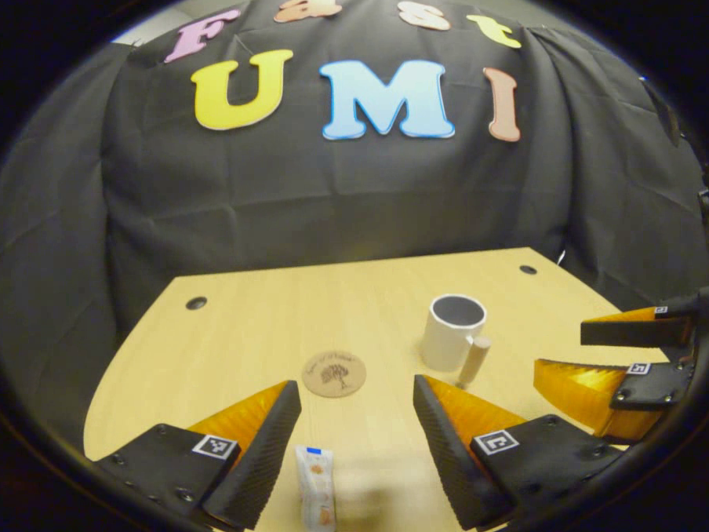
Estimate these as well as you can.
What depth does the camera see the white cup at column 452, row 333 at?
30.0cm.
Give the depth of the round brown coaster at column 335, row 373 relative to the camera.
34.8cm.
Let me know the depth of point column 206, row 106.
50.1cm.
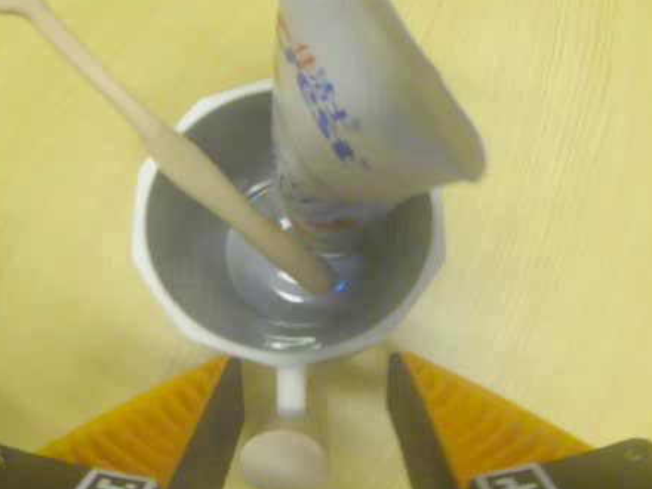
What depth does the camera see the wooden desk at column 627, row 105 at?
23.5cm.
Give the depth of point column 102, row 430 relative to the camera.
10.4cm.
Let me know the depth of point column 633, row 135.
23.3cm.
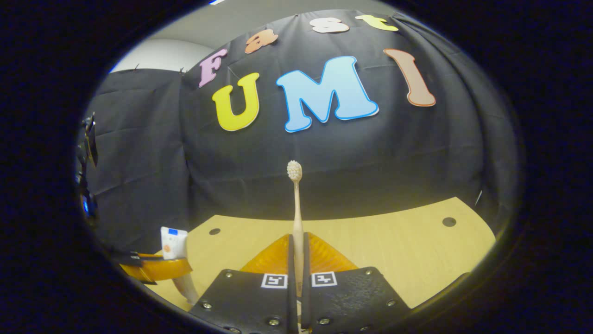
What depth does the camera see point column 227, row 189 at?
76.2cm.
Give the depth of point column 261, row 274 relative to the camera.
6.5cm.
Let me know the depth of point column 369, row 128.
44.2cm.
